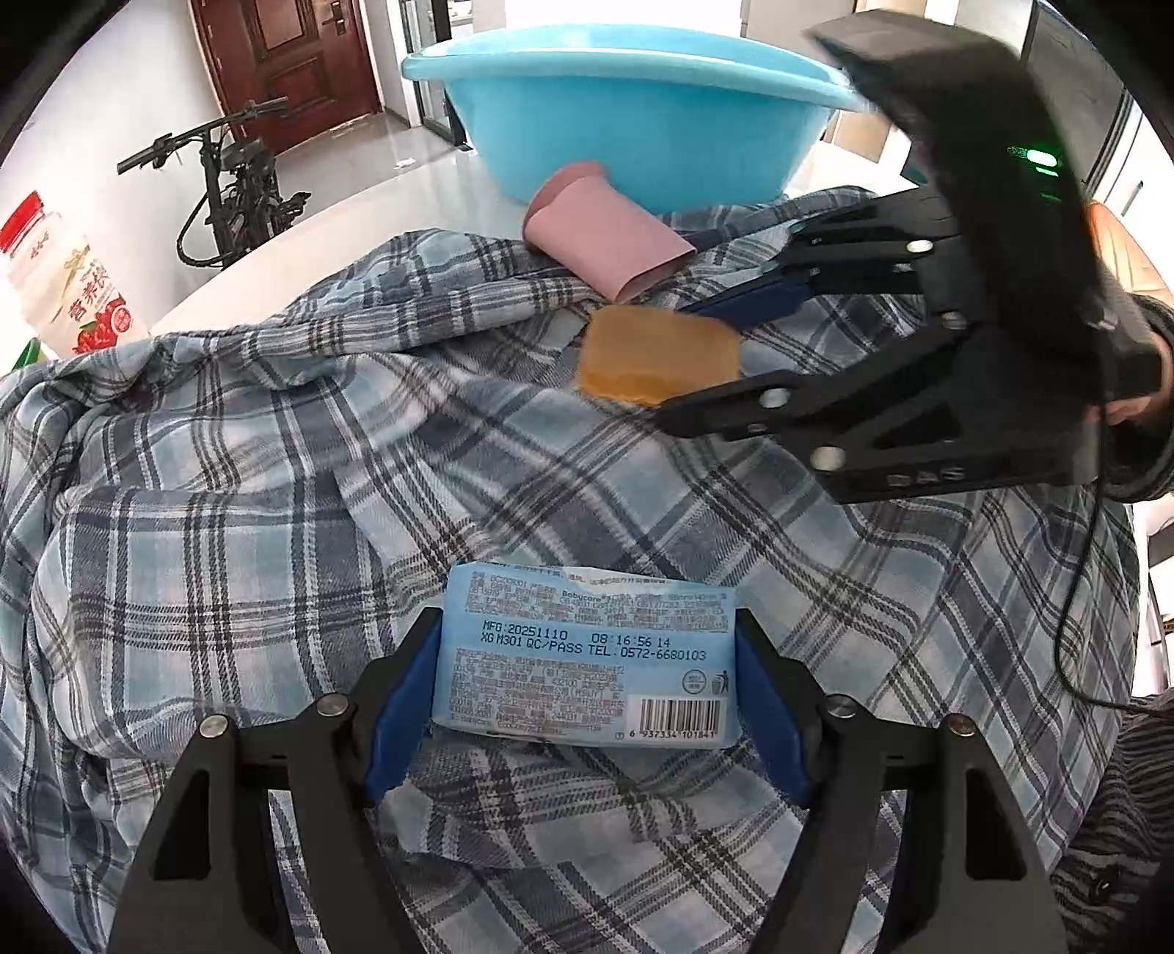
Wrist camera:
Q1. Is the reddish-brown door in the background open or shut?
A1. Shut

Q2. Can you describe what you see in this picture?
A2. A gripper holds a light blue packet over a plaid cloth on a white table, with a second black gripper near a yellowish-orange block, a pink cup on its side, and a large blue basin behind.

Q3. If you measured the soap bar at (657,357) with a tape, what would you get along its longest side? No need to be exact. Answer in a sentence.
A3. My estimate is 6 centimeters.

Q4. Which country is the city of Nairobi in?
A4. Kenya

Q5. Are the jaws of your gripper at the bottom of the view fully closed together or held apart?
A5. Held apart, around a packet

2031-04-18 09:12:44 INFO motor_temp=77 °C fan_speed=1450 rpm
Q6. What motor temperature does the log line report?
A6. The log line reports a motor temperature of 77 °C.

